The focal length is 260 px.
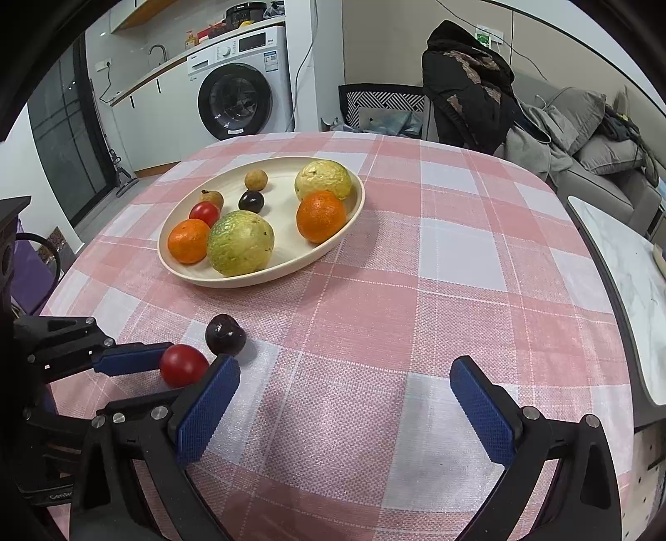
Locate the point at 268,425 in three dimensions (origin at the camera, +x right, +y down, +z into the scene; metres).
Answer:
(-0.041, 0.074, 0.119)

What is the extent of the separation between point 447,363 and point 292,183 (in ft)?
0.79

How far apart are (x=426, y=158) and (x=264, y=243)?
0.29 m

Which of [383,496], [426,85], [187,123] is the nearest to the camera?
[383,496]

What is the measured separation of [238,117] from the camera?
1092 millimetres

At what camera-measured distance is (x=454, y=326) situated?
0.502 ft

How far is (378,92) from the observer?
1233 millimetres

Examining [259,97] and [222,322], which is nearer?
[222,322]

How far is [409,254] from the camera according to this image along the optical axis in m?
0.20

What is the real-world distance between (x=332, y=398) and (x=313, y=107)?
1.29 m

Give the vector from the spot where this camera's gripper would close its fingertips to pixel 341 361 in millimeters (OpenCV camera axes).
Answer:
(-3, 5, 13)

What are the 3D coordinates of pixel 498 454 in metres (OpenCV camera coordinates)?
(0.051, 0.055, 0.059)

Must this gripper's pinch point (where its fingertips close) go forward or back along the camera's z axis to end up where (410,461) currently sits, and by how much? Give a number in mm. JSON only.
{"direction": "back", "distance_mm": 26}

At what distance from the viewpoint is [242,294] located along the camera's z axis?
0.18 meters

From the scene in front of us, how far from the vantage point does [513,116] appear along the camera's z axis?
634mm

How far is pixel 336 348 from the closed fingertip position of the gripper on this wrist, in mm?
19

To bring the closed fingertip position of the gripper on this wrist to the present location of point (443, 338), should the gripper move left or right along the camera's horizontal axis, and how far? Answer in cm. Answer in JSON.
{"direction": "right", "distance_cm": 6.0}

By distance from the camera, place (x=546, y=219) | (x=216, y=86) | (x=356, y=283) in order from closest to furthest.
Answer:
(x=356, y=283) < (x=546, y=219) < (x=216, y=86)

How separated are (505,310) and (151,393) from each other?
0.833 ft

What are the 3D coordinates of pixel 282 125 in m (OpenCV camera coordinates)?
(-0.315, -0.815, 1.067)

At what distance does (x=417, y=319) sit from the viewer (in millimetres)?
157

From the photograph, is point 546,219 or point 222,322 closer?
point 222,322

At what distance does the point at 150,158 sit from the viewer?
1.42 meters

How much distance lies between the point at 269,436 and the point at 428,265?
15.8 cm

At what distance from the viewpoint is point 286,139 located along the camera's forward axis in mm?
401

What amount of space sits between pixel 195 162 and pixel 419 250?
1.450 ft

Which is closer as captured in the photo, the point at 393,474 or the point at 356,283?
the point at 393,474
